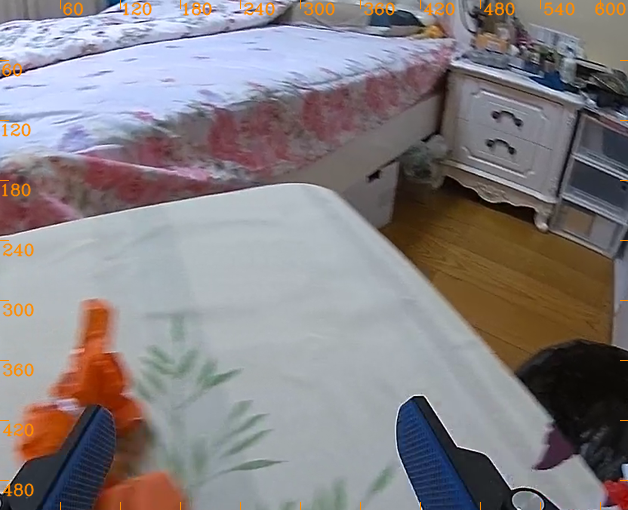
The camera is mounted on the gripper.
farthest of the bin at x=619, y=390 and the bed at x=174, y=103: The bed
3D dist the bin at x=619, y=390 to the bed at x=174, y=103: 0.73 m
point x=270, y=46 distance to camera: 1.26 m
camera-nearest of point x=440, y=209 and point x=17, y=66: Point x=17, y=66
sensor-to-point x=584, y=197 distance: 1.62 m
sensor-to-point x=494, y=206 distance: 1.86 m
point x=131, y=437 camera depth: 0.20 m
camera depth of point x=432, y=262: 1.48 m
